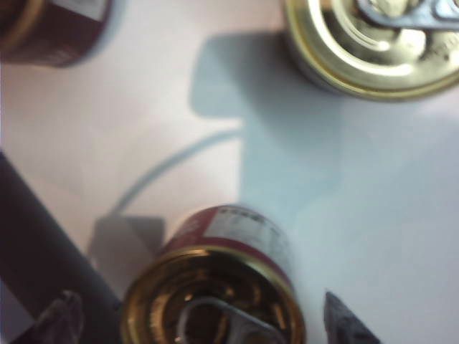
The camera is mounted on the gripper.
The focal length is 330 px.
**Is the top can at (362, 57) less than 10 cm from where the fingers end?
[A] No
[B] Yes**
B

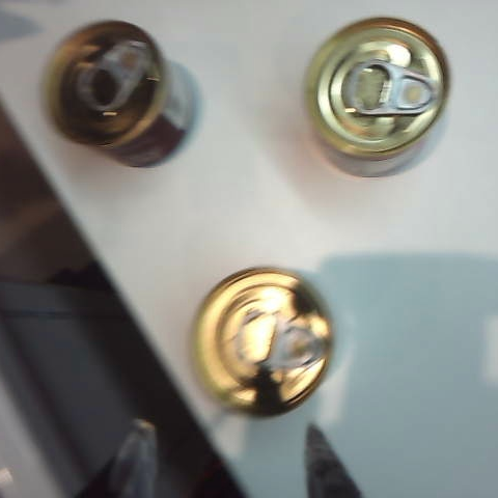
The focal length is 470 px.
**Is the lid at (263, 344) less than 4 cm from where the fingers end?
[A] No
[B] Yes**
A

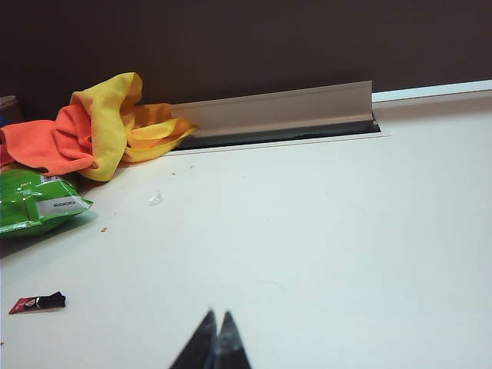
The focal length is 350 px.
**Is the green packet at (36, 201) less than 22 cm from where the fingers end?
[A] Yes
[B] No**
B

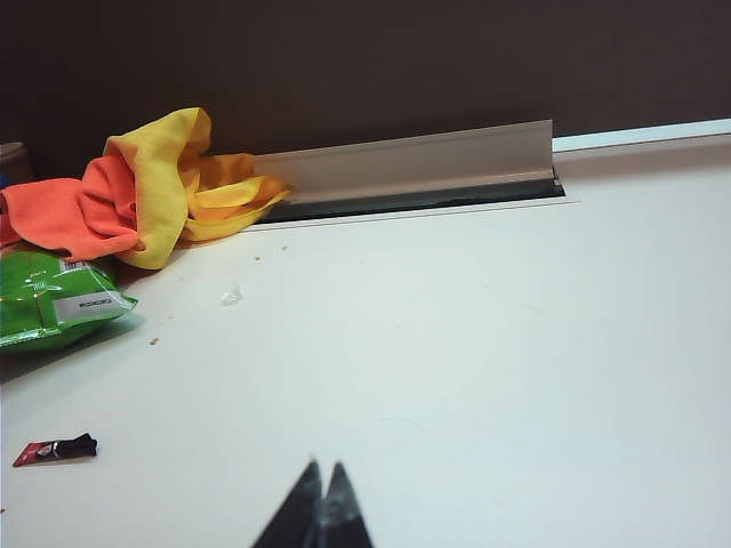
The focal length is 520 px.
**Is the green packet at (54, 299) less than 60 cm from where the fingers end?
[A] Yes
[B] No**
A

